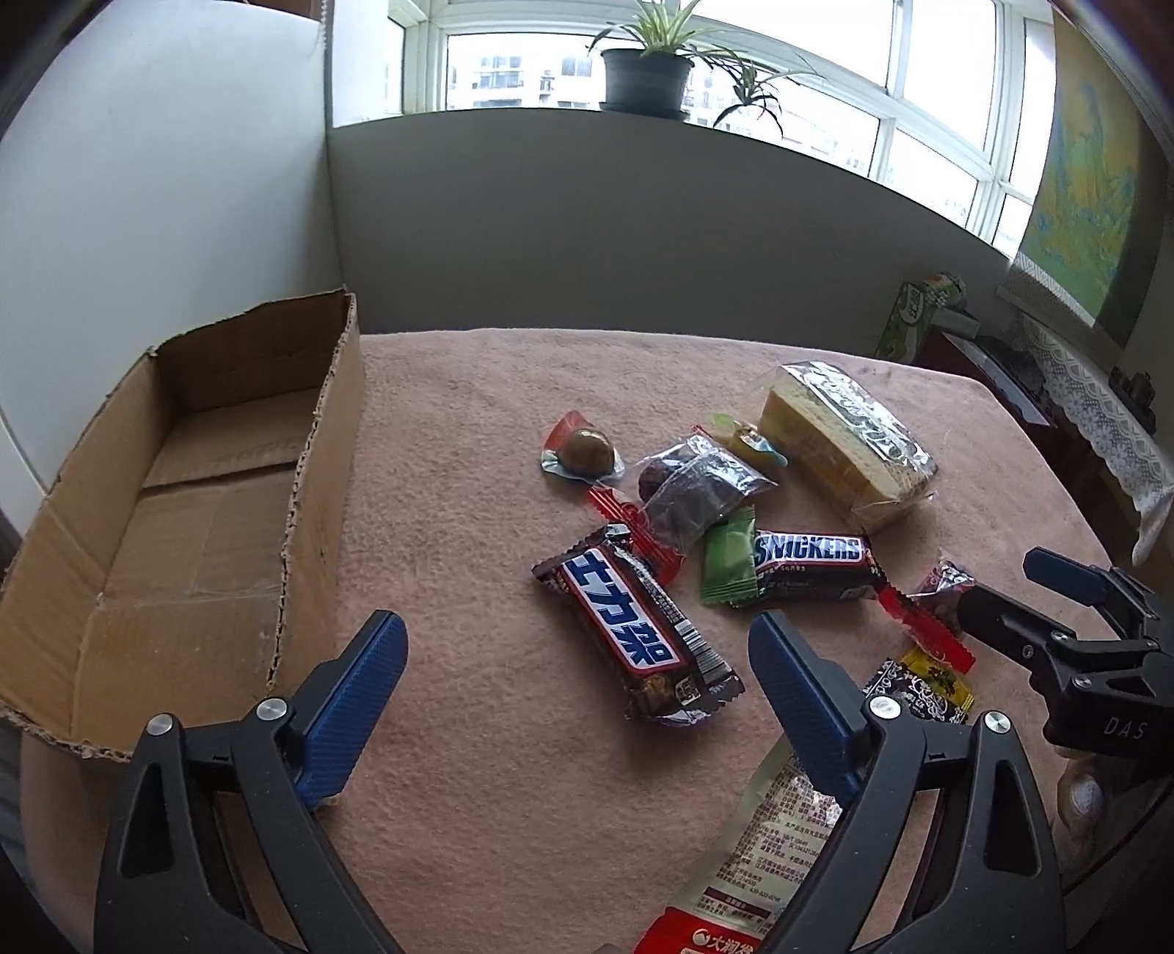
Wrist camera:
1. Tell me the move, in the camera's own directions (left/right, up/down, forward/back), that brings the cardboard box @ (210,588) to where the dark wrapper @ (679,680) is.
19.6 centimetres right, 1.8 centimetres down and 1.3 centimetres back
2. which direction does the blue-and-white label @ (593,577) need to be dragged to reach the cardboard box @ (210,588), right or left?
left
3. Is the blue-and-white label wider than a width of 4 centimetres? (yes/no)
no
